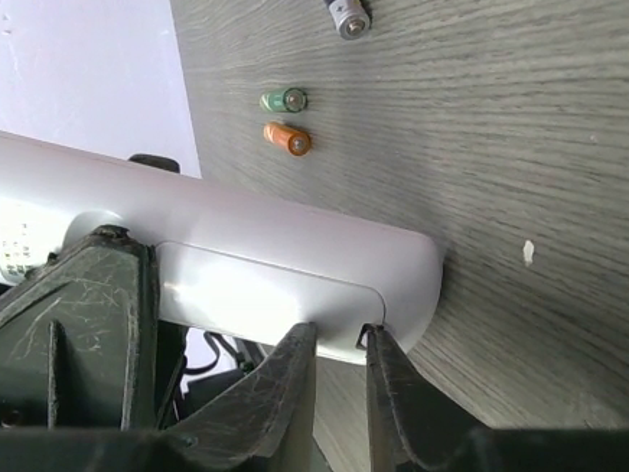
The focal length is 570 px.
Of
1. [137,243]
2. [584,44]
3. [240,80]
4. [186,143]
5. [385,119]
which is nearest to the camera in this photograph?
[584,44]

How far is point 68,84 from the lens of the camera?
0.655m

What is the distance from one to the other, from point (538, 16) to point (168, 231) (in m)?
0.093

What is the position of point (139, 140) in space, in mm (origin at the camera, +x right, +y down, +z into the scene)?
(-207, -112, 693)

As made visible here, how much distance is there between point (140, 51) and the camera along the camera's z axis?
0.667 metres

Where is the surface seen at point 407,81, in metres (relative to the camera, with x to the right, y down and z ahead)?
(0.025, -0.041, 0.153)

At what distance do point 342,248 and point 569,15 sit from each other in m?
0.072

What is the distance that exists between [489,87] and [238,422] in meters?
0.084

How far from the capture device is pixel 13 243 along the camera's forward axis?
0.144 meters

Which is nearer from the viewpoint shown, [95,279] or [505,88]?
[505,88]

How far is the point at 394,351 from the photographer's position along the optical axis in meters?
0.120

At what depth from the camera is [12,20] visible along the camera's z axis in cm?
62.4

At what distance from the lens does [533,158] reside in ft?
0.359

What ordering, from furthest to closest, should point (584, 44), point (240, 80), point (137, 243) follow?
1. point (240, 80)
2. point (137, 243)
3. point (584, 44)

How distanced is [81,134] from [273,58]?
47.0cm

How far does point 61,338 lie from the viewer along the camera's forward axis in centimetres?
15.1

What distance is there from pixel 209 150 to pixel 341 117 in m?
0.367

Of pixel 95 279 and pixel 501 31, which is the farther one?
pixel 95 279

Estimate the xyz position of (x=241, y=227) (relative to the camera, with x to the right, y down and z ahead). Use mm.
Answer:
(-18, -2, 142)

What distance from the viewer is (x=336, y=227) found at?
0.146 metres

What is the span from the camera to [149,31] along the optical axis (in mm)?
664

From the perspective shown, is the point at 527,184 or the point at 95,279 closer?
the point at 527,184

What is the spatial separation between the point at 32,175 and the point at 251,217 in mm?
53
